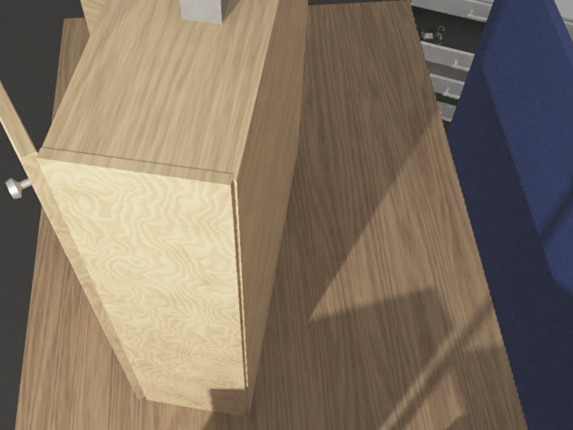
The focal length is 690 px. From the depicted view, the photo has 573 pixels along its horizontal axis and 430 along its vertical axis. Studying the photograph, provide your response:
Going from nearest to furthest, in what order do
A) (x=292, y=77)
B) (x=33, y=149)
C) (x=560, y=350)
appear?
1. (x=33, y=149)
2. (x=292, y=77)
3. (x=560, y=350)

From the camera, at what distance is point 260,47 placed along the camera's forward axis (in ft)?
1.941

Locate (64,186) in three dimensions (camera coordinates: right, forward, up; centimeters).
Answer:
(-18.0, 55.0, 2.3)

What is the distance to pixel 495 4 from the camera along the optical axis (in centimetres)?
155.0

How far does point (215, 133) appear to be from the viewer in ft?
1.769

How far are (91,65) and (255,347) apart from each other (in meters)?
0.498

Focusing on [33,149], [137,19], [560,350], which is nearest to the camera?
[33,149]

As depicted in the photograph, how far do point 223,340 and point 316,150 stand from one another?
588 mm

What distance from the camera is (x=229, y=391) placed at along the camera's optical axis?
92.5cm

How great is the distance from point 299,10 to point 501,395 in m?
0.636

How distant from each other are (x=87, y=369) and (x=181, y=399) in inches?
6.52

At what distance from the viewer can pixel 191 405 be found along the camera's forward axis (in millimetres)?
1011

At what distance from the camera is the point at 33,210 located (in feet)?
7.433

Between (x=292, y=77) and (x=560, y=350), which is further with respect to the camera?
(x=560, y=350)

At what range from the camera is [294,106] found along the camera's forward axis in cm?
102.2

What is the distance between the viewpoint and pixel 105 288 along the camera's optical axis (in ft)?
2.314

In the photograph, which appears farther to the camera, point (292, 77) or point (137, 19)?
point (292, 77)

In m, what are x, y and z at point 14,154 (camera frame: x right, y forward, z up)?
(-0.961, 2.389, 0.214)

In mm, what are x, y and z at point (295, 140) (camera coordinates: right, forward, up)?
(14, 1162, 126)

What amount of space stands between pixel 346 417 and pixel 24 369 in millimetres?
497

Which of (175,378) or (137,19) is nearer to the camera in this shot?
(137,19)

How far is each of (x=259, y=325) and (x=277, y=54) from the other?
41.6cm

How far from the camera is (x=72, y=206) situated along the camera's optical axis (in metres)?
0.575
